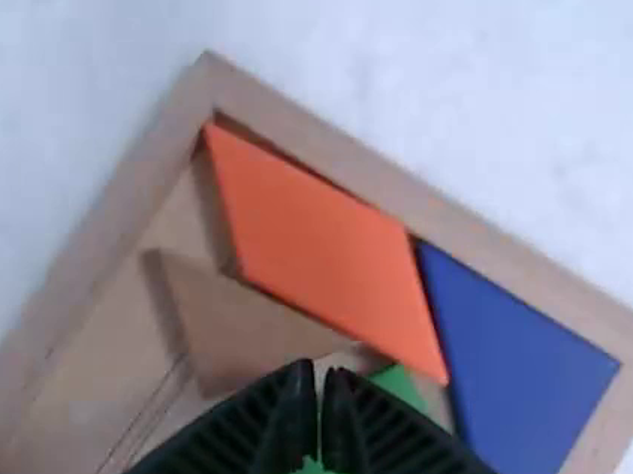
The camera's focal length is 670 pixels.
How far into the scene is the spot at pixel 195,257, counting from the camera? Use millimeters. 150
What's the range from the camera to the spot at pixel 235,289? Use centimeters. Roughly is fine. 14
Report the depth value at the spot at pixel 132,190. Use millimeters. 150
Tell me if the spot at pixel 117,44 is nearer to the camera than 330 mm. yes
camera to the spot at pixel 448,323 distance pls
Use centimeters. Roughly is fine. 14
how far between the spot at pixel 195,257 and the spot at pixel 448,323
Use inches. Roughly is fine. 2
